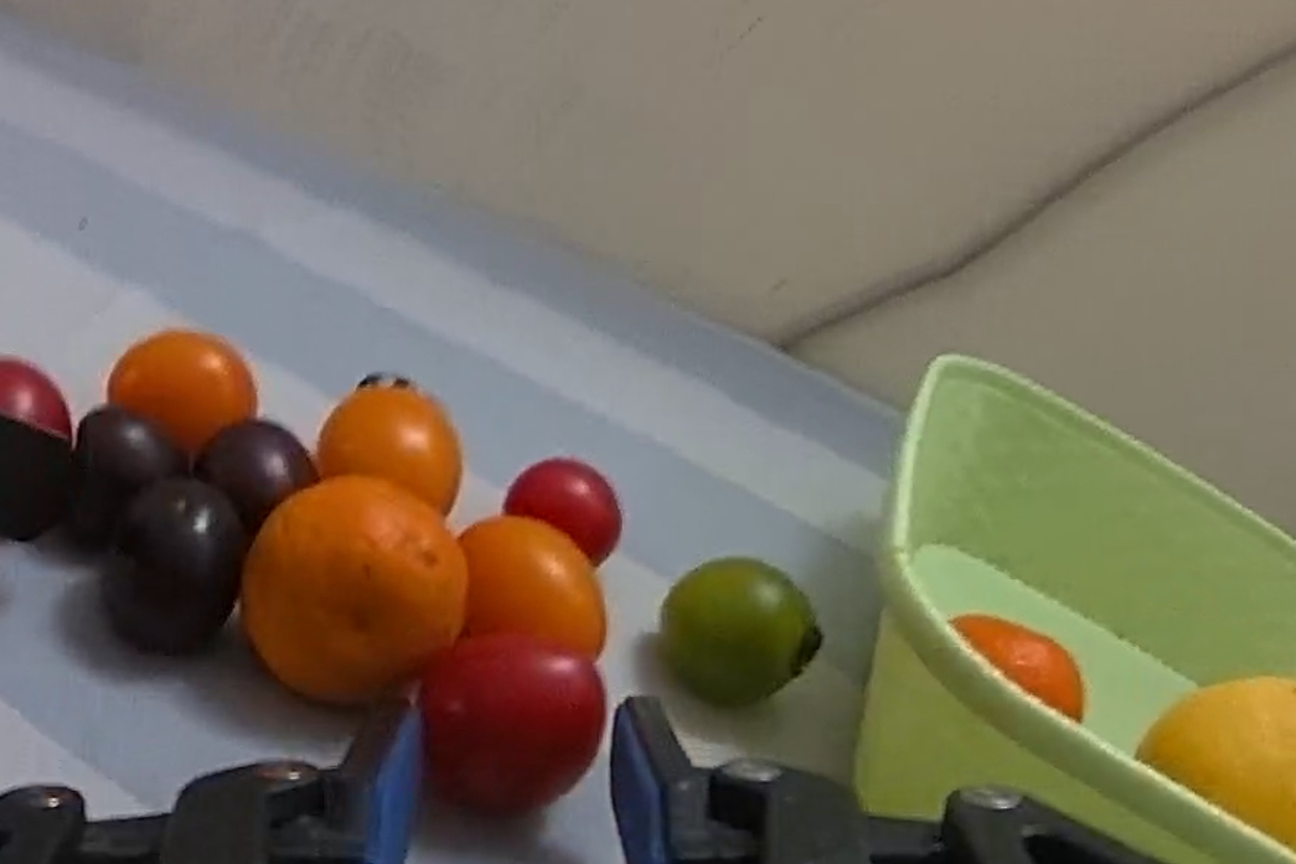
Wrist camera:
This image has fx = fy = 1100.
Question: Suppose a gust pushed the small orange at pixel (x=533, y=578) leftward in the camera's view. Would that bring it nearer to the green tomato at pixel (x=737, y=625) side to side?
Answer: No

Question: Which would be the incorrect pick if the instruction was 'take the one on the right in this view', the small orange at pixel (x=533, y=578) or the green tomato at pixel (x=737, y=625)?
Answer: The small orange

